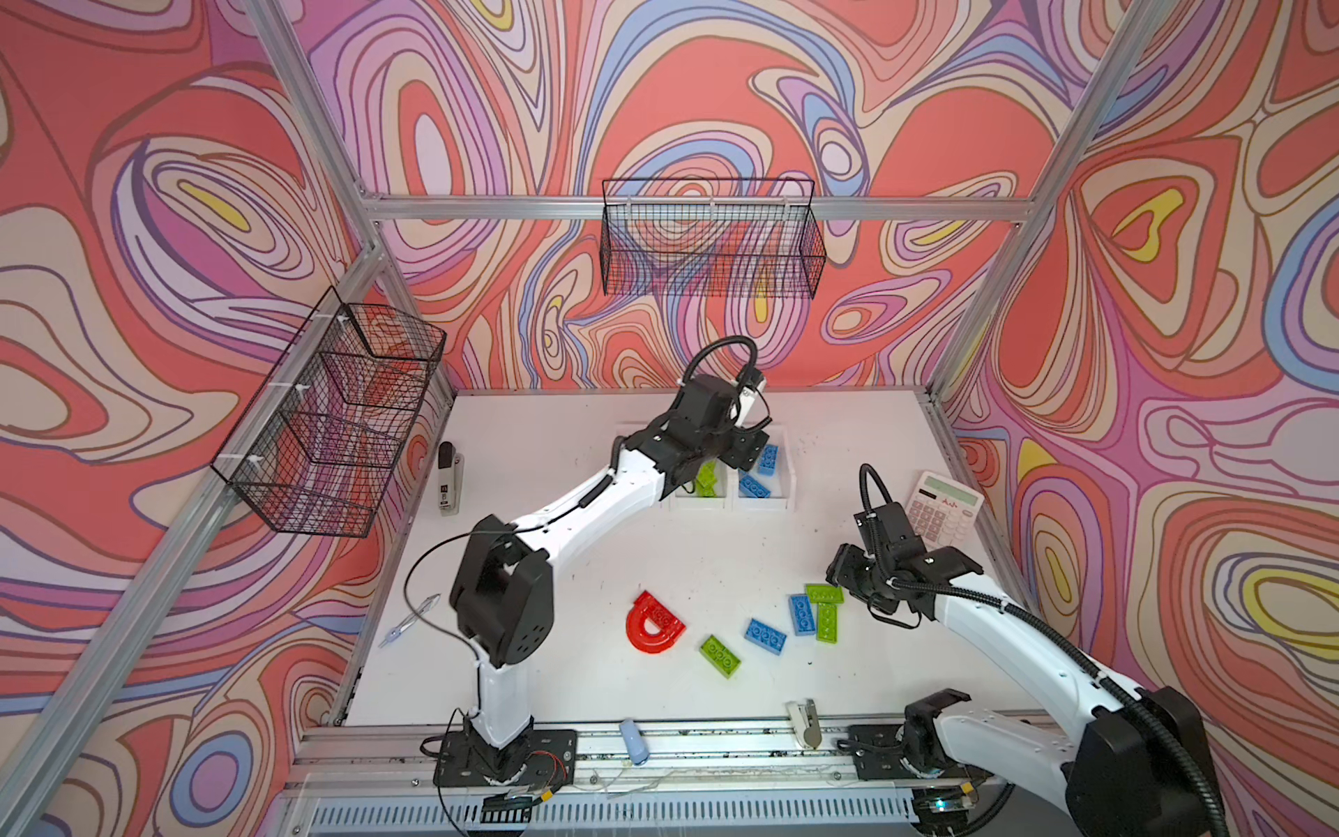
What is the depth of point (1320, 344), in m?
0.53
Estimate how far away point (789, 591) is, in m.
0.93
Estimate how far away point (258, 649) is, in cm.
68.9
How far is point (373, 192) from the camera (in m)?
0.90
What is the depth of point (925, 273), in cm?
105.6
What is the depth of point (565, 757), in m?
0.74
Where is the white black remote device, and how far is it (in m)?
(450, 464), 1.043 m
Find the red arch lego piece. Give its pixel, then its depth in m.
(651, 628), 0.864 m
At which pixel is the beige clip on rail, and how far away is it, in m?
(807, 730), 0.752 m
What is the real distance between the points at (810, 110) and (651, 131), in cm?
26.4
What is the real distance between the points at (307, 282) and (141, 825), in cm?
70.1
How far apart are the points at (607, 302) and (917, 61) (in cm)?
67.6
